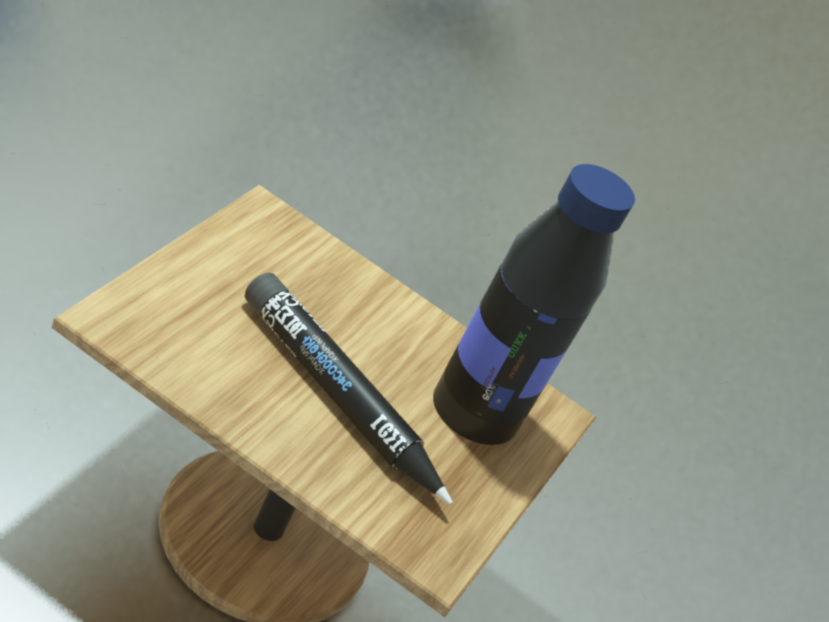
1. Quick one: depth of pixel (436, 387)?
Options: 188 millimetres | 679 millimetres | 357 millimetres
679 millimetres
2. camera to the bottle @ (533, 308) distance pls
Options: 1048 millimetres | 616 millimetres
616 millimetres
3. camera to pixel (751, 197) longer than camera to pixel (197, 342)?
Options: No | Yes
Yes
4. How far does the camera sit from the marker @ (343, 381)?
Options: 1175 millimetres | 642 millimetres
642 millimetres
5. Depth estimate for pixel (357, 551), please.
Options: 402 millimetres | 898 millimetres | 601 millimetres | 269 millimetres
601 millimetres
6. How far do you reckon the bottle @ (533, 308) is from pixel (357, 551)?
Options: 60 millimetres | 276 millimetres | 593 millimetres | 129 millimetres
129 millimetres
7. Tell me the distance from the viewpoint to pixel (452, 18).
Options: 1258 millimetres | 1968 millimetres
1258 millimetres
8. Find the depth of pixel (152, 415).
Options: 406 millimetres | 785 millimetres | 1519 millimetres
785 millimetres
